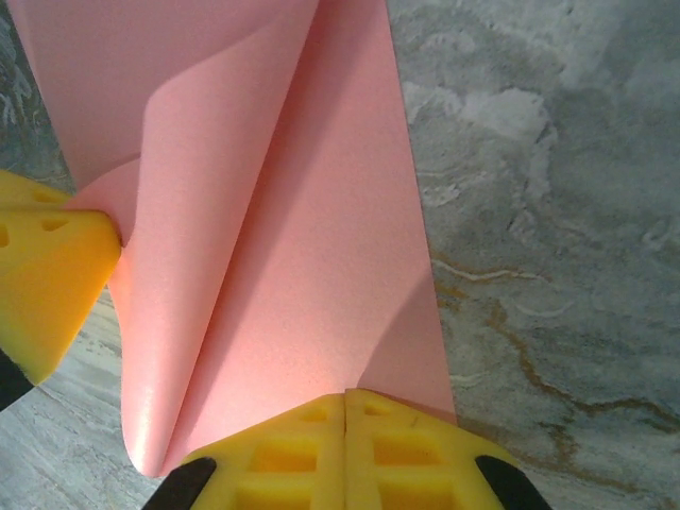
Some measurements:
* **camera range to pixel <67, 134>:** 0.11 m
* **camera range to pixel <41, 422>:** 0.18 m
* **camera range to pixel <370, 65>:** 0.07 m
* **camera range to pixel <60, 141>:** 0.12 m
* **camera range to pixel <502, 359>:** 0.07 m
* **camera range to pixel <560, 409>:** 0.07 m
